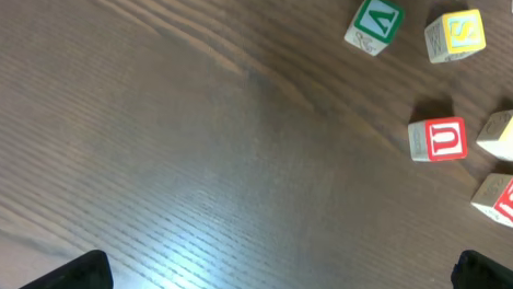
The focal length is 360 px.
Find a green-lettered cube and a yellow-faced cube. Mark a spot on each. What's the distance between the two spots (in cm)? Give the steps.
Green-lettered cube: at (375, 24), depth ≈ 26.0 cm
Yellow-faced cube: at (455, 36), depth ≈ 26.2 cm
Offset across the image ≈ 6.1 cm
Depth offset = 26.2 - 26.0 = 0.2 cm
Total distance = √(offset across the image² + depth offset²) = √(6.1² + 0.2²) = 6.1 cm
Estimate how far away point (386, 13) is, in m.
0.260
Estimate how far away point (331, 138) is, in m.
0.287
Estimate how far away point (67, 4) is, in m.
0.281
